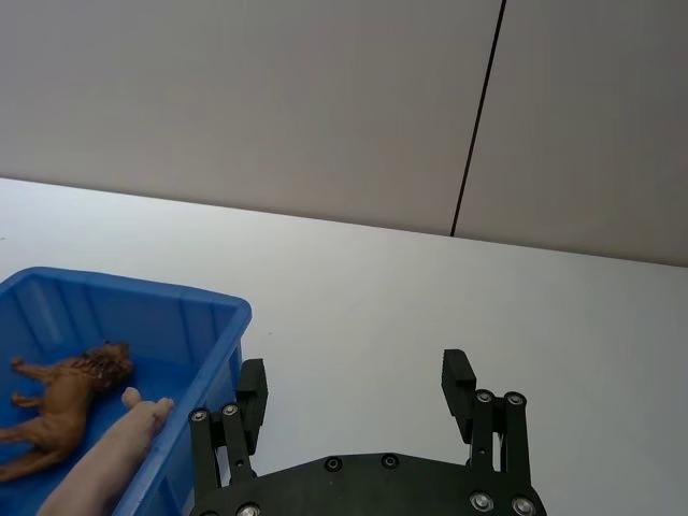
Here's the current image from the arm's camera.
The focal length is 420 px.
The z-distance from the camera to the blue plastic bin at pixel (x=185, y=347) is 31.8cm.
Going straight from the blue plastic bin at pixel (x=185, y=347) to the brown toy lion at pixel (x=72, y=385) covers 7.5cm.
